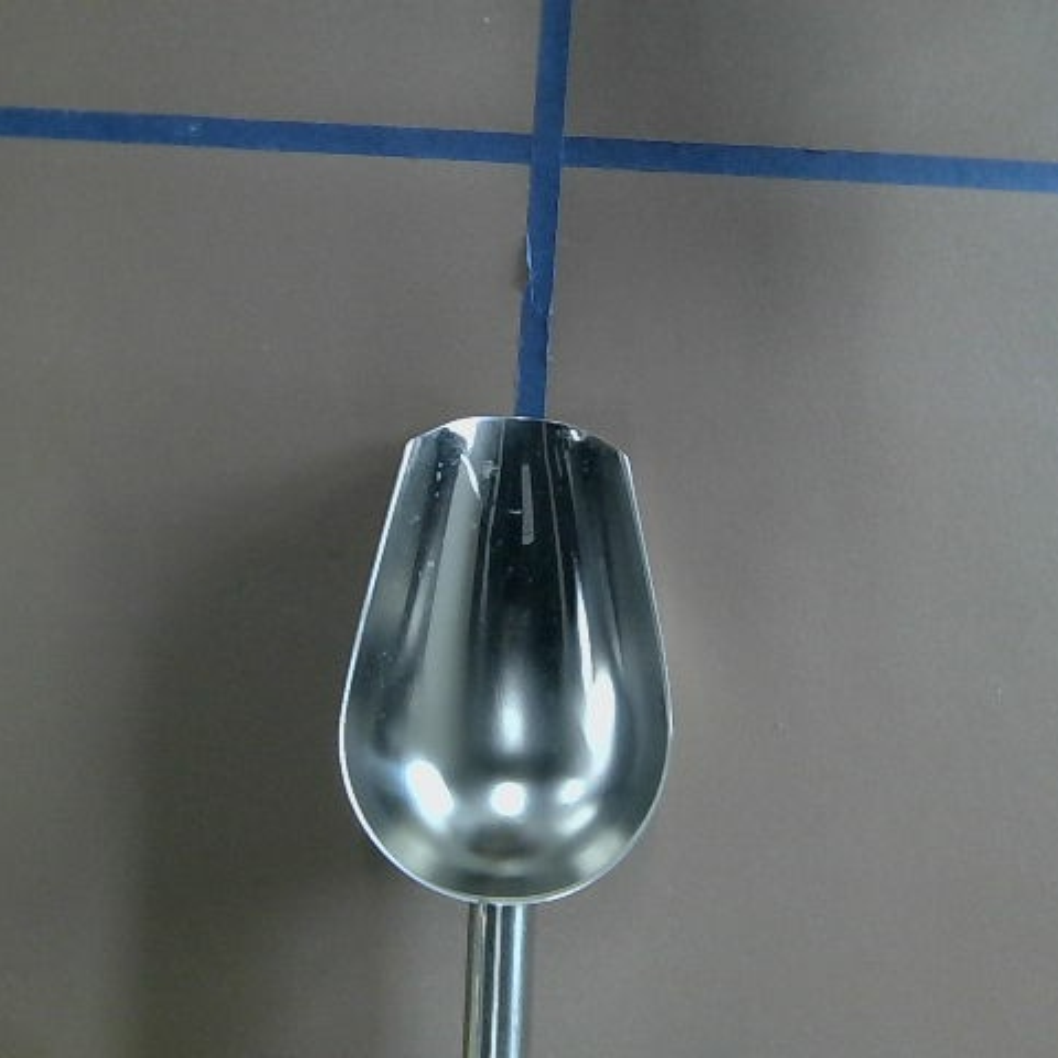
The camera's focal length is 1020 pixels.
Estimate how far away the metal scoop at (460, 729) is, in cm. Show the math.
True size ≈ 9.8 cm
Endpoints: (344, 706), (664, 770)
Size in pixels = √((664 - 344)² + (770 - 706)²) = 326 px
Distance from the camera = focal length × true size / size in pixels = 1020 × 9.8 / 326 = 30.7 cm
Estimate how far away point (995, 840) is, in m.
0.336
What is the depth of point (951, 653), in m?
0.336
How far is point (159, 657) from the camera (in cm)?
33.9
